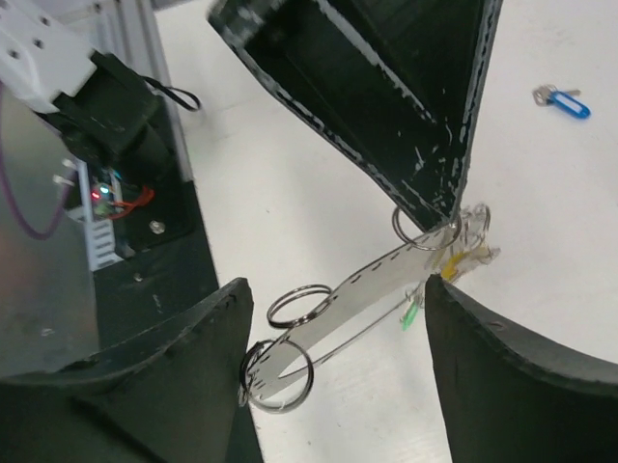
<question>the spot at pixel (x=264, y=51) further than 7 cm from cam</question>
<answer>yep</answer>
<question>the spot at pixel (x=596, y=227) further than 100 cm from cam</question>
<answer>nope</answer>
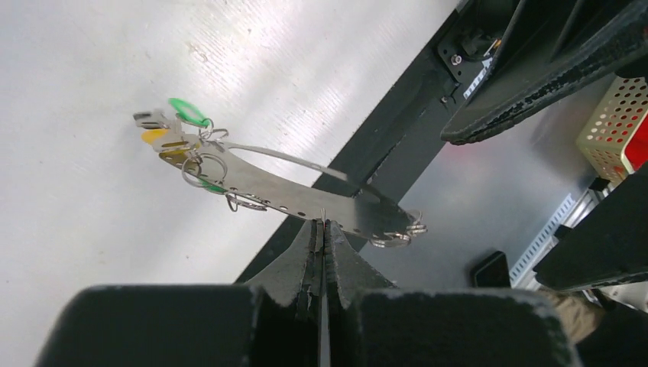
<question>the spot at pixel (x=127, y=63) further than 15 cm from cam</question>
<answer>yep</answer>
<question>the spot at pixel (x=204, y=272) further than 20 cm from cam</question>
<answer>yep</answer>
